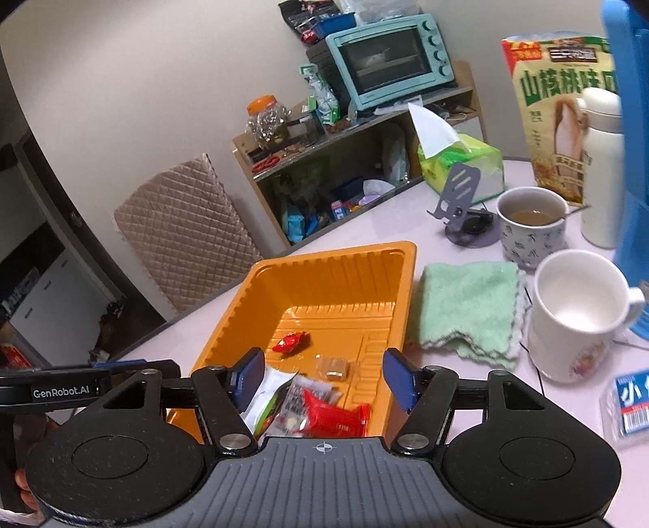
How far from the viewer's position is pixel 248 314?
0.362m

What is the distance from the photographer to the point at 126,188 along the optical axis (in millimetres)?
1037

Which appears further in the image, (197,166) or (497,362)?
(197,166)

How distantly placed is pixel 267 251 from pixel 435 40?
3.821 feet

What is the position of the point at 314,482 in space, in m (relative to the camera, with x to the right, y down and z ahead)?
(-0.002, 0.036, 0.046)

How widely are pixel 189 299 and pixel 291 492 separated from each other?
1187 millimetres

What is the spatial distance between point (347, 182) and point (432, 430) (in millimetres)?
1208

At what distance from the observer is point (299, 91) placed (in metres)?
1.062

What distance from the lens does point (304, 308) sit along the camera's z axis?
0.398 meters

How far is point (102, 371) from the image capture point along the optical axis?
136 millimetres

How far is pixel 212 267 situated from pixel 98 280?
2.326 m

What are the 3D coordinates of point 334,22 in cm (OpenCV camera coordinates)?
(3.3, -82.9, 71.2)

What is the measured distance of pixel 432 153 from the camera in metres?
0.414

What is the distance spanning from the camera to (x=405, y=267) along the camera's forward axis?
0.931 ft

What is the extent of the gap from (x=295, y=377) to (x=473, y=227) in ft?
0.991

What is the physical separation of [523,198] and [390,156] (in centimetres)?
87.9

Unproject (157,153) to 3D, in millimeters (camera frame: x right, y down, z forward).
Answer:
(-676, -517, 1020)

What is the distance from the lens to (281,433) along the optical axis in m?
0.247

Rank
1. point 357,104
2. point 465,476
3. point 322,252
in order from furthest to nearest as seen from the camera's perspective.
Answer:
1. point 357,104
2. point 322,252
3. point 465,476

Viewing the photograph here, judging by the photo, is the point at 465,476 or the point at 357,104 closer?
the point at 465,476

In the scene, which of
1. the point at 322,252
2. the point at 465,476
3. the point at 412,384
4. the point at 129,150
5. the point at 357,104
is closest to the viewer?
the point at 465,476

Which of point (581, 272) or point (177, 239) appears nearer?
point (581, 272)

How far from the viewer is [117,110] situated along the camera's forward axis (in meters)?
0.870
